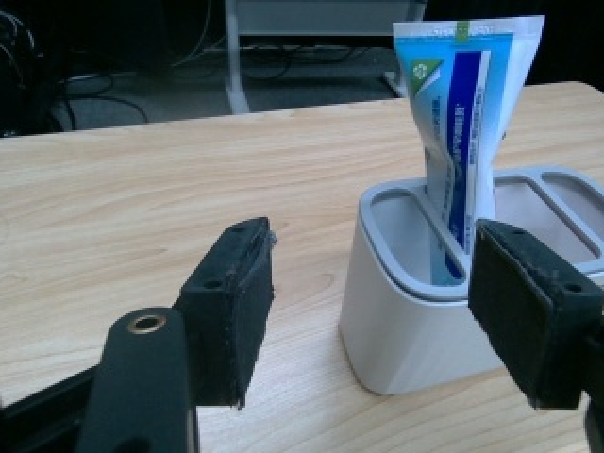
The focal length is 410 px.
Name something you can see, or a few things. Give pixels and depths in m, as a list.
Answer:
- tube (467,121): 0.162 m
- holder (423,319): 0.178 m

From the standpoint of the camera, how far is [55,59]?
1604 millimetres

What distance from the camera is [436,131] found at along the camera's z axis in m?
0.175

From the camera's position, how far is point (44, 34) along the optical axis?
1.583m

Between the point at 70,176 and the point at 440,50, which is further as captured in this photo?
the point at 70,176

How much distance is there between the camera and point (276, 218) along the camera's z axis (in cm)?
35.3

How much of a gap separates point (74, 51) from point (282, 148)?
5.738ft

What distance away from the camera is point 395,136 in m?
0.448

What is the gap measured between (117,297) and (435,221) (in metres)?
0.219

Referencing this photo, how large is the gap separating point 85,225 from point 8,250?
5.2cm

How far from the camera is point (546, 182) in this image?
0.786ft

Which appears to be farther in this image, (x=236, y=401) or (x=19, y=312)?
(x=19, y=312)

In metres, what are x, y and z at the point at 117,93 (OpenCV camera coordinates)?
(-0.715, -0.520, 1.652)

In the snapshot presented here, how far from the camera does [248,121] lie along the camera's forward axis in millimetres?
450

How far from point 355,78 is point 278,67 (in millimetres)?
360

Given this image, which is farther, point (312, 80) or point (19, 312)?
point (312, 80)

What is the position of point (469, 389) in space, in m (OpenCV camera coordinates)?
(0.108, 0.106, 0.256)

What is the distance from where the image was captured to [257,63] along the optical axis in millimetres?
1910
